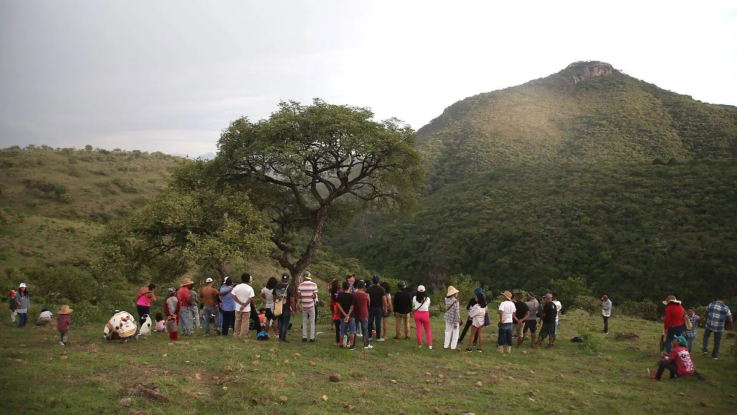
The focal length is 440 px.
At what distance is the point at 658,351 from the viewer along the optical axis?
14.3m

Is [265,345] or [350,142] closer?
[265,345]

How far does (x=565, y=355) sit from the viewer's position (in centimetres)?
1366

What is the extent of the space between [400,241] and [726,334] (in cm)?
3563

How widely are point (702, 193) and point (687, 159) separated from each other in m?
15.0

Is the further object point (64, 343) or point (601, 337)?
point (601, 337)

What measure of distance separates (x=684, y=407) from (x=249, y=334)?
1119 cm

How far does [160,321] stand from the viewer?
13461 mm

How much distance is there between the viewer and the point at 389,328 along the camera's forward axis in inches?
664

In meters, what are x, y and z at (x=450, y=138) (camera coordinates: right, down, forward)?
(14.58, -12.23, 78.38)

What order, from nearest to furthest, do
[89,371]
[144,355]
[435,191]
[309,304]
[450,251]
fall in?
[89,371], [144,355], [309,304], [450,251], [435,191]

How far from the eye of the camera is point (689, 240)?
110 ft

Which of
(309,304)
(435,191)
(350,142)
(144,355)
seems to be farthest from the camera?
(435,191)

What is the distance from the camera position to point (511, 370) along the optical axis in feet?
37.3

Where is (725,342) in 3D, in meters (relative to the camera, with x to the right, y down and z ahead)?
(12.81, 4.85, 15.84)

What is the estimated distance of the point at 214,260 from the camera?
62.5ft

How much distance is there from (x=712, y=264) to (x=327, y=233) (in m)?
26.6

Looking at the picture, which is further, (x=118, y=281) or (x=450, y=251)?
(x=450, y=251)

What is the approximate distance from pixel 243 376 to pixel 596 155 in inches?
2569

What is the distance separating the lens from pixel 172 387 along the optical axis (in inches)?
315

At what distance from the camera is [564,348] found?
1454 centimetres

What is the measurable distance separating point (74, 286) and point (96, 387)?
57.0 ft

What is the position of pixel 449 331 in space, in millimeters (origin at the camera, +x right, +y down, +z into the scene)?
(2476, 3757, 13414)
